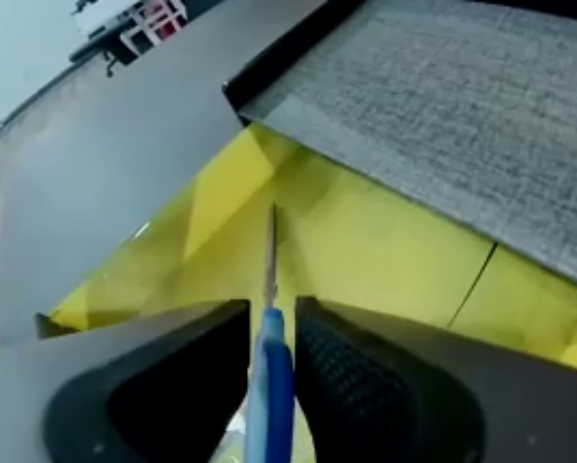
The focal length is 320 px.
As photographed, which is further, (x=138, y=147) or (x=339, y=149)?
(x=138, y=147)

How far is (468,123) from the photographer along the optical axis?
12.0 cm

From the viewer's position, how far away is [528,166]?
10.4 centimetres

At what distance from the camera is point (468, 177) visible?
0.364 ft

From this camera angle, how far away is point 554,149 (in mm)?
102

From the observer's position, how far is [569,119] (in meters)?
0.103

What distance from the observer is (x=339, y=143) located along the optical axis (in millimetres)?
137

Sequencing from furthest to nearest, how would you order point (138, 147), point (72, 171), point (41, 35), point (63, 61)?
1. point (63, 61)
2. point (41, 35)
3. point (72, 171)
4. point (138, 147)

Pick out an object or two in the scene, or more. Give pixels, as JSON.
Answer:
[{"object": "yellow container", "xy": [405, 257]}, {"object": "scissors", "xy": [265, 416]}]

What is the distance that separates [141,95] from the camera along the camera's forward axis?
376 mm

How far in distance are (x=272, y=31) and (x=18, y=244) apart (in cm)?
38.7

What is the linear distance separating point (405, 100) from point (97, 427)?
6.04 inches

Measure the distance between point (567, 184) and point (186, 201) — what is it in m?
0.177

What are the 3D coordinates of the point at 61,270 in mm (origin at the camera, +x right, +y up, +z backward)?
(-193, -43, -251)

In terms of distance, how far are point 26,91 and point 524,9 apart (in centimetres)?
448.2

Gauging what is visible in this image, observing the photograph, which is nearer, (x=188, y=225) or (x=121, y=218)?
(x=188, y=225)

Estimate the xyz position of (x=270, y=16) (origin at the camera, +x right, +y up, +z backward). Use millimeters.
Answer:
(-22, 284, -369)

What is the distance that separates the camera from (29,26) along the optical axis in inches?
95.99
